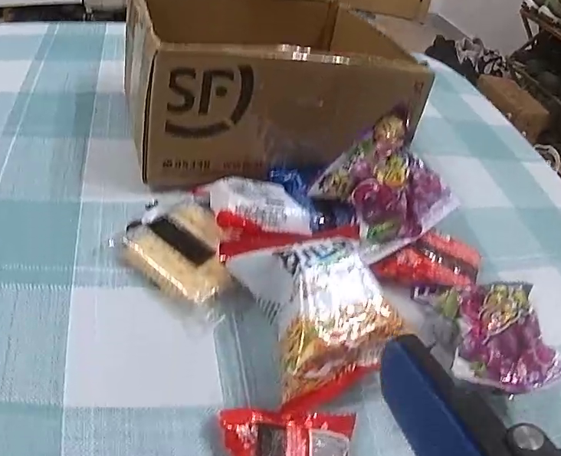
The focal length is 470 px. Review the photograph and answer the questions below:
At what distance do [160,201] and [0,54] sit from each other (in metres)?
0.311

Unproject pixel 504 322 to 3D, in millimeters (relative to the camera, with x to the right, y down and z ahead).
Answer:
(132, 55, 247)

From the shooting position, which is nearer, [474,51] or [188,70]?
[188,70]

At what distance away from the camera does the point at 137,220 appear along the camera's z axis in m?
0.287

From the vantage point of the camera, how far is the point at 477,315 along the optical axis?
255 millimetres

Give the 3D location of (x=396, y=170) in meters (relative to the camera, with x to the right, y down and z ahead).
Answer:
(0.077, -0.036, 0.301)

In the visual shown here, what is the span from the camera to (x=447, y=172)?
1.424 ft

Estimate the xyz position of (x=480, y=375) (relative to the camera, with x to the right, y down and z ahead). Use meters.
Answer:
(0.113, 0.080, 0.235)

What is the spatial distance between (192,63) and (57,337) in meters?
0.179

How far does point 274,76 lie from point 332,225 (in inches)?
4.06

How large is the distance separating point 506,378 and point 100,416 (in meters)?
0.215

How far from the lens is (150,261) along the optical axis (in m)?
0.266

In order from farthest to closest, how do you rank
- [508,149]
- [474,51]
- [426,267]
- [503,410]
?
1. [474,51]
2. [508,149]
3. [426,267]
4. [503,410]

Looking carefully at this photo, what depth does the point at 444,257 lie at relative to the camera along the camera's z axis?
0.308 m

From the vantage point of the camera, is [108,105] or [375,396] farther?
[108,105]

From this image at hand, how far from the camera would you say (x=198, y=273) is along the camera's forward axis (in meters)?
0.267

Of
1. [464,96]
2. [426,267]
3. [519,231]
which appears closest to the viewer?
[426,267]

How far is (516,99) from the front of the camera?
1.473 m

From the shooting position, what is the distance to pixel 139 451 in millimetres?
198

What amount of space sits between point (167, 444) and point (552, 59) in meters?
1.964

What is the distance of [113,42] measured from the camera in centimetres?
50.6

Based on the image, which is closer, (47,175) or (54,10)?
(47,175)

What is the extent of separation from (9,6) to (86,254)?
173.0cm
